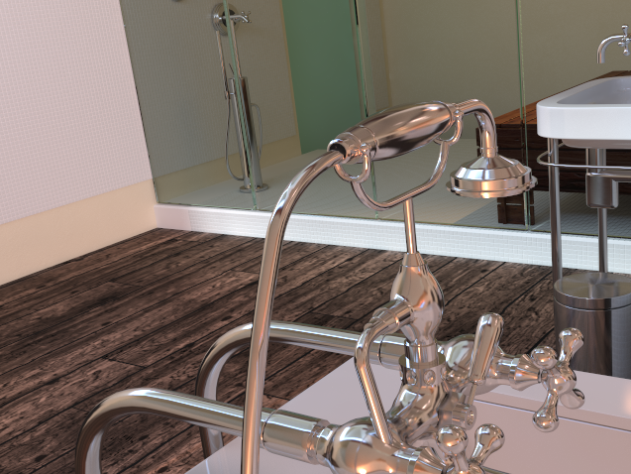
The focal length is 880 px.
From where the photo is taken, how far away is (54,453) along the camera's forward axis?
7.66 feet

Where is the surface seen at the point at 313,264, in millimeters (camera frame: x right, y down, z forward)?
(-8, 115, 3713)

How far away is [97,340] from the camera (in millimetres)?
3101

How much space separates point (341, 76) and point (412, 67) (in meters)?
0.35

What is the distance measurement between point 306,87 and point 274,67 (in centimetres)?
18

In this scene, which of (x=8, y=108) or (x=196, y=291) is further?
(x=8, y=108)

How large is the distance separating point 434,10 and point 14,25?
6.00 feet

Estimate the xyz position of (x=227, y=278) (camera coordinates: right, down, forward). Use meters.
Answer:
(-0.37, 0.17, 3.65)

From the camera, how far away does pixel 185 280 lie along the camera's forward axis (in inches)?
145

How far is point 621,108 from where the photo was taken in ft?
7.13

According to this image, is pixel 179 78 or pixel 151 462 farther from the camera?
pixel 179 78

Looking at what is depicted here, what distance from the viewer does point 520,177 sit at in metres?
0.67

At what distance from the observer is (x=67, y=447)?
2.36 metres

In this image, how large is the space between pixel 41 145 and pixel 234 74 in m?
0.93

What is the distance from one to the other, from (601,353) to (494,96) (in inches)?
52.3

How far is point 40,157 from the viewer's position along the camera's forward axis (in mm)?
3986

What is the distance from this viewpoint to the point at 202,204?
4.41 meters

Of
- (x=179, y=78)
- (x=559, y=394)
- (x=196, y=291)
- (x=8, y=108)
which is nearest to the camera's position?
(x=559, y=394)

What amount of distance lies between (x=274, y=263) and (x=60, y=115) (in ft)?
12.5

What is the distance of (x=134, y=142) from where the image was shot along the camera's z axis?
175 inches

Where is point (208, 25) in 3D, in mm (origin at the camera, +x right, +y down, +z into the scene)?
(-488, -966, 4021)

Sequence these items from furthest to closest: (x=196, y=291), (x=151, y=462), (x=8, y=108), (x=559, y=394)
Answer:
(x=8, y=108)
(x=196, y=291)
(x=151, y=462)
(x=559, y=394)

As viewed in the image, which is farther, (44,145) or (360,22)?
(44,145)
